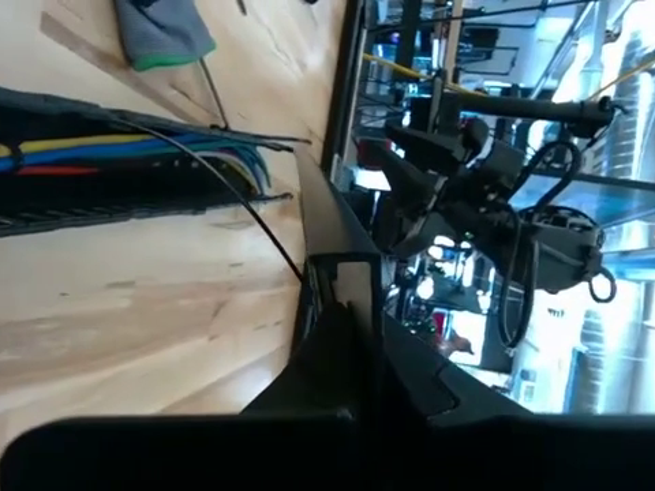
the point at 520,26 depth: 4266 mm
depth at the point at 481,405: 59 mm
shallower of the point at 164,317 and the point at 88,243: the point at 88,243
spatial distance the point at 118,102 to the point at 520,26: 4910 mm
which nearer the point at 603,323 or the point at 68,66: the point at 68,66
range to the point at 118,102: 252 mm
